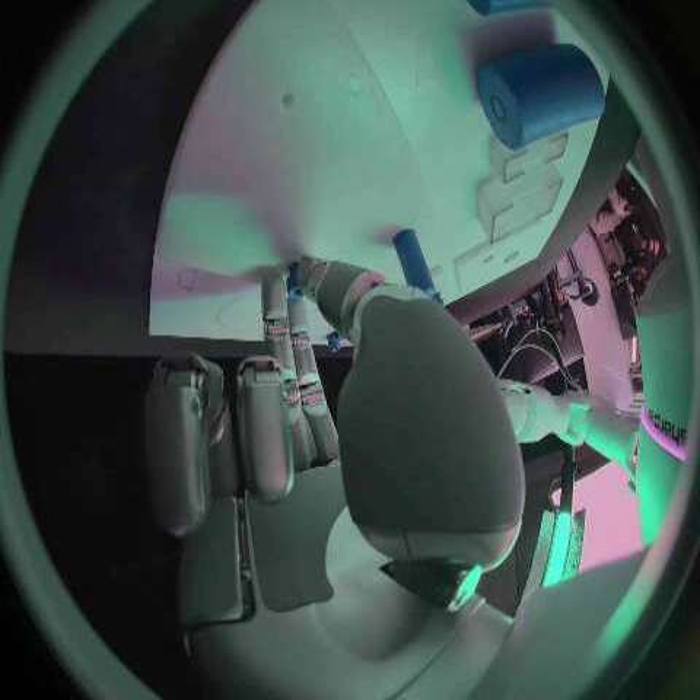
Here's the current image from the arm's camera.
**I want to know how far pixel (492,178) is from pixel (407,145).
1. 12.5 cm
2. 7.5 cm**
2

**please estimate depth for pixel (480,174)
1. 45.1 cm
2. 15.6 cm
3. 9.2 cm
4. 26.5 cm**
3

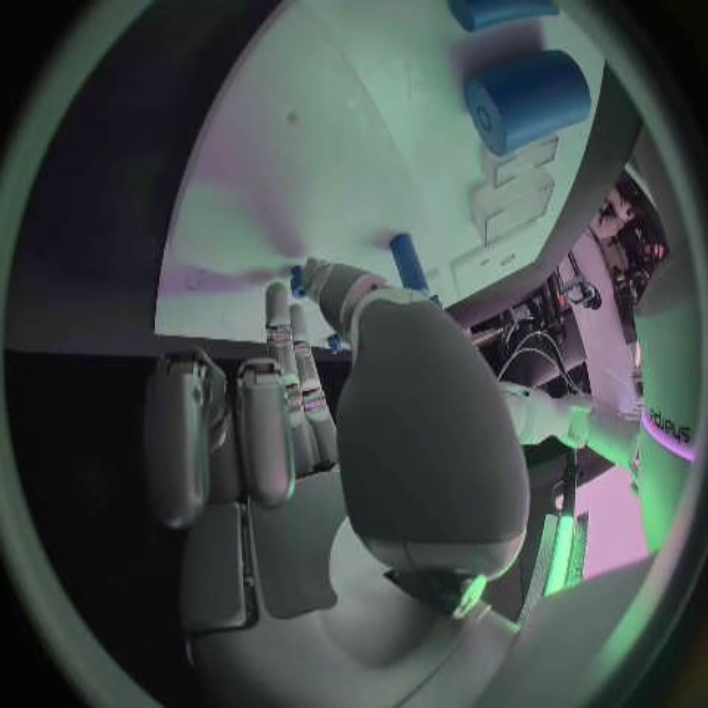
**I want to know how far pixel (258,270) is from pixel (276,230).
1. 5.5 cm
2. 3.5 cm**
2

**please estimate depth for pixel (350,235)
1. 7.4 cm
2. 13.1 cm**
2

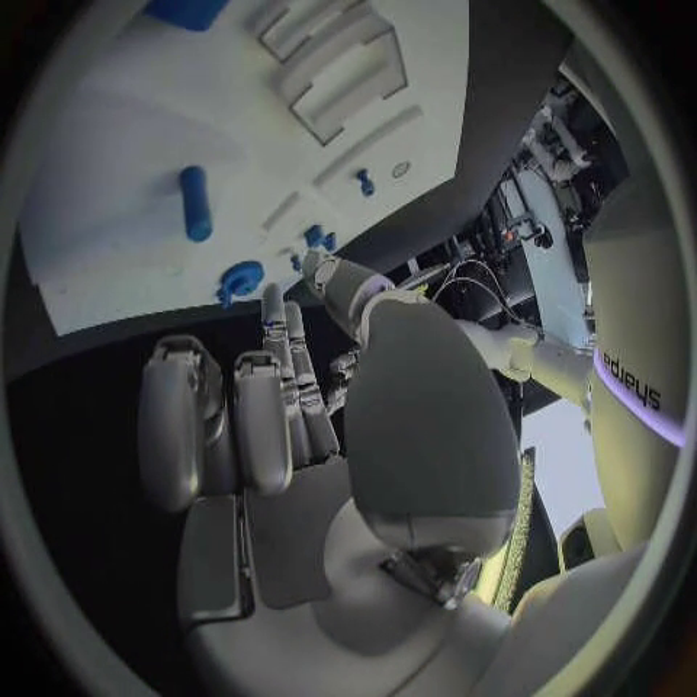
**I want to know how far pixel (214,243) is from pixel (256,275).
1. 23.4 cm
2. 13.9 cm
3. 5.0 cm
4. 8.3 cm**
4

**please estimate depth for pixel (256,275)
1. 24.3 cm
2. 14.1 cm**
1

